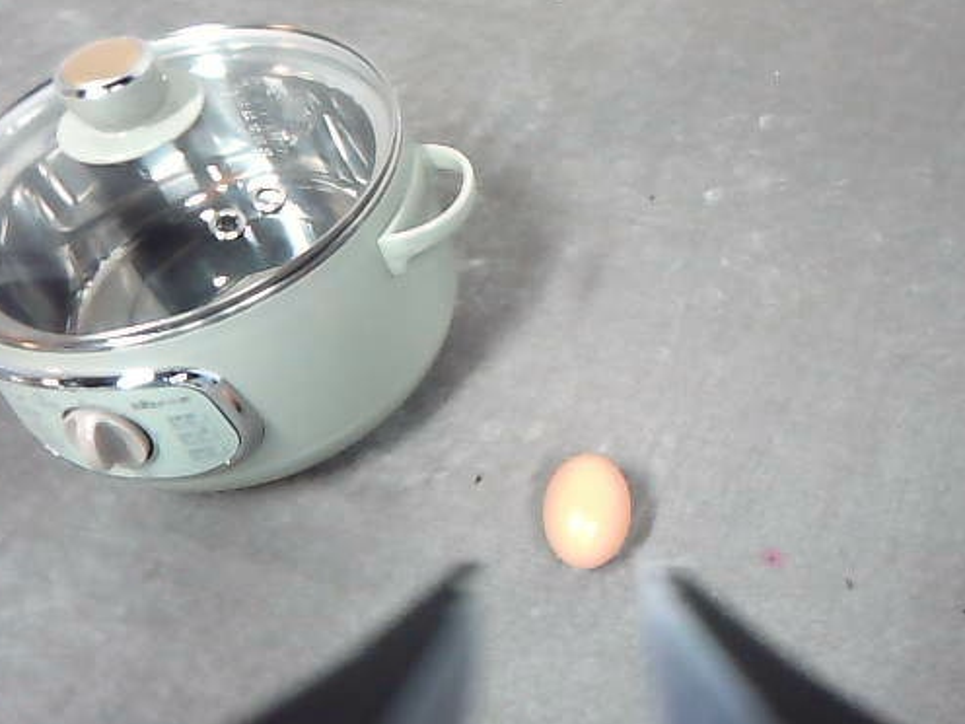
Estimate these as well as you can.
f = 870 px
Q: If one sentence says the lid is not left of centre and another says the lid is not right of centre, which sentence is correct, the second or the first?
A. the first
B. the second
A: B
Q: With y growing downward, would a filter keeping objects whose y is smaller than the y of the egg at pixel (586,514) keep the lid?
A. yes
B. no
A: A
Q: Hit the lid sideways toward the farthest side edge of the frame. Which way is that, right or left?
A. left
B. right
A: B
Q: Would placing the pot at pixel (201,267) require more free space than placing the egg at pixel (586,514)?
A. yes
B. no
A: A
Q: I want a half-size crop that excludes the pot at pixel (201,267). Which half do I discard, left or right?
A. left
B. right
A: A
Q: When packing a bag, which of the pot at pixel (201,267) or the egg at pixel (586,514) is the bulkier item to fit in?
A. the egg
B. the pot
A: B
